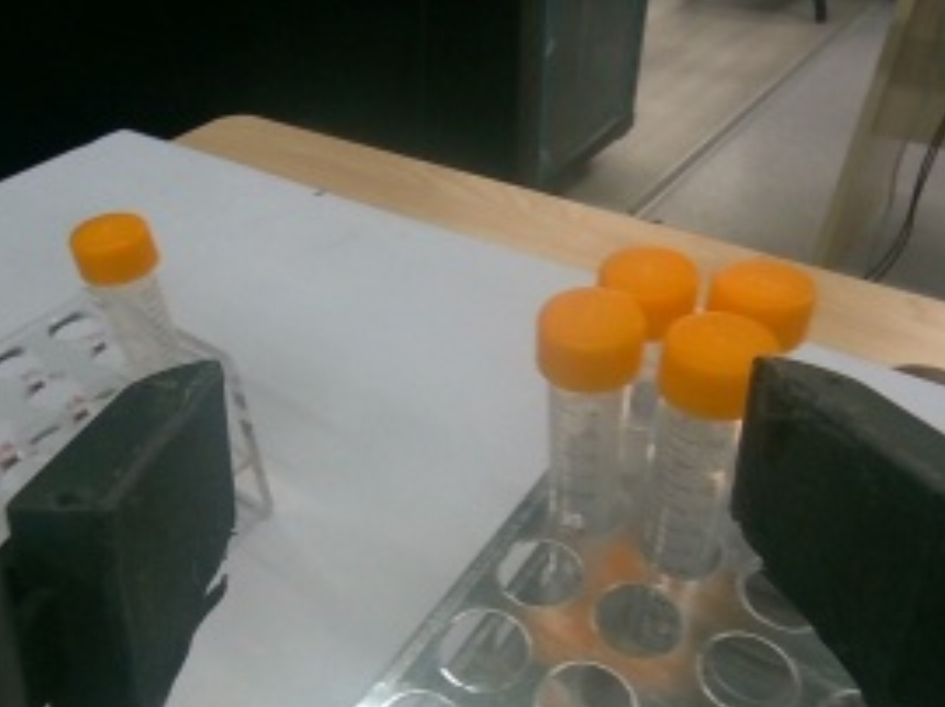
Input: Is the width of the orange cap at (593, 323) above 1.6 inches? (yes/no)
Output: No
